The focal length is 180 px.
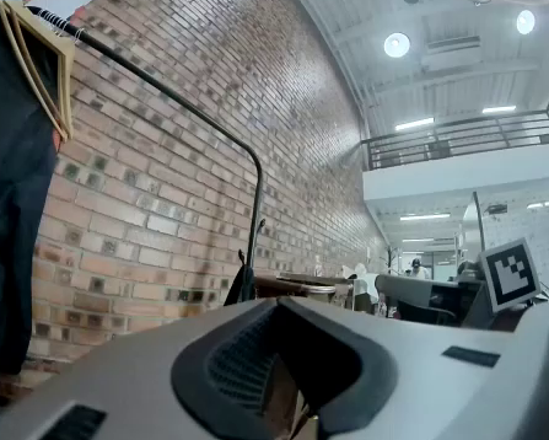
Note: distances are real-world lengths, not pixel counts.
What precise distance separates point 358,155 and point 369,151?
66.1 cm

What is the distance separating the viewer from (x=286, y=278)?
111.4 centimetres

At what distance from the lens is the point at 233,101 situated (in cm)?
90.9

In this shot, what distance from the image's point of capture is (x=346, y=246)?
245.0 centimetres

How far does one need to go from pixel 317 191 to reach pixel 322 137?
0.72m

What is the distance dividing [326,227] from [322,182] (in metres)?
0.47

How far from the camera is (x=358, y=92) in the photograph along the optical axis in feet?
13.81

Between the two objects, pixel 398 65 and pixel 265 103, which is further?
pixel 398 65

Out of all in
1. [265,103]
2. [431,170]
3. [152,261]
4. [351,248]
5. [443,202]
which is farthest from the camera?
[443,202]

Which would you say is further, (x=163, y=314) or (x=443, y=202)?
(x=443, y=202)

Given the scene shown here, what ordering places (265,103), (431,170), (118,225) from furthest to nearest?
(431,170)
(265,103)
(118,225)

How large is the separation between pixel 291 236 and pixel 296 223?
0.12 metres

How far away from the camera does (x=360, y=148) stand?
3.94m

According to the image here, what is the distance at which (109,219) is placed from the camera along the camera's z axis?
18.94 inches

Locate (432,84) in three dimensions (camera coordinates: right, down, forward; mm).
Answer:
(4513, -3786, 3467)

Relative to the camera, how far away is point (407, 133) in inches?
141.20

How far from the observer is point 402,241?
18.244 ft

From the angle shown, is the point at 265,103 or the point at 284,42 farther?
the point at 284,42

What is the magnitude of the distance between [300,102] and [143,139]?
1495 mm

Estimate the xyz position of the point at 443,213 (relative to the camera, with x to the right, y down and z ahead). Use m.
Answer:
(4.574, -0.111, 3.963)

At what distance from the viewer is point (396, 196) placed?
131.78 inches

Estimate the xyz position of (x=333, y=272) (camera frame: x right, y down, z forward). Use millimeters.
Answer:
(655, 590, 1995)

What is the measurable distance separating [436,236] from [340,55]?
6.16 meters
